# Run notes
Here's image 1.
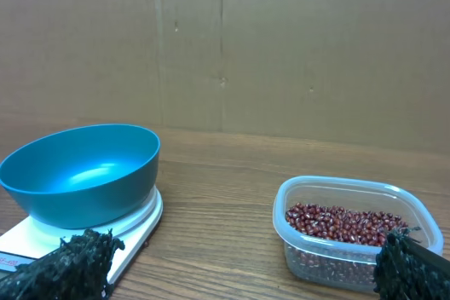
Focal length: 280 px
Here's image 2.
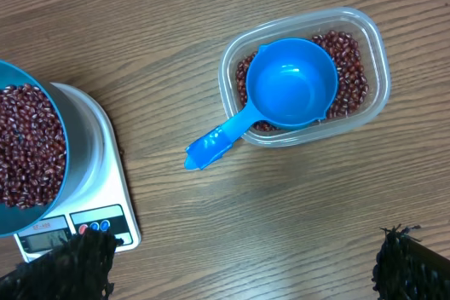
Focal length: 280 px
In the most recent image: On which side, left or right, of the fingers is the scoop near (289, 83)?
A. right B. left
A
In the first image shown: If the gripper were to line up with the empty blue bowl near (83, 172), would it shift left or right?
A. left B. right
A
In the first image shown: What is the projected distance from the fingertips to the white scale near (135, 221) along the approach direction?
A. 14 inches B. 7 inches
B
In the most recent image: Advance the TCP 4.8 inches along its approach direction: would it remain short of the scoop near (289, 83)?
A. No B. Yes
B
